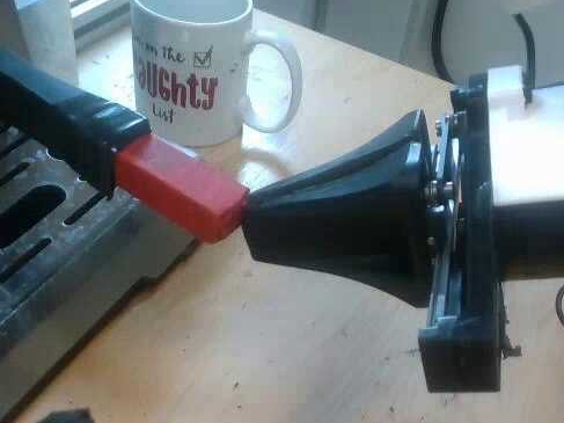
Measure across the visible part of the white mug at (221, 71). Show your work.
Real size ≈ 11.5 cm
Endpoints: (134, 71), (301, 71)
Apparent size = 301 − 134 = 167 px
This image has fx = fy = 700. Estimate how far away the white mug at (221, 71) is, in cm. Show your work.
Depth = focal length × real size / apparent size = 700 × 11.5 / 167 = 48.2 cm
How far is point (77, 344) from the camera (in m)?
0.377
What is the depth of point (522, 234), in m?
0.208
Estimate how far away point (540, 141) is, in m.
0.208
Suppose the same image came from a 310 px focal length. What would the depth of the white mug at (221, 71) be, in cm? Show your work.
Depth = focal length × real size / apparent size = 310 × 11.5 / 167 = 21.3 cm
